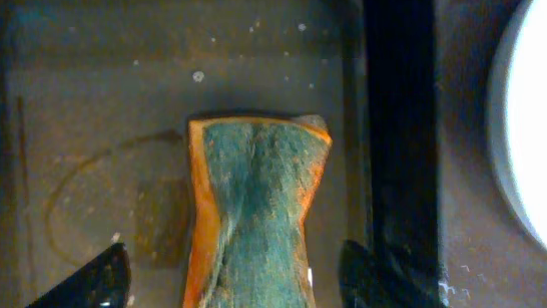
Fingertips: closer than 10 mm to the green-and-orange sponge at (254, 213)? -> no
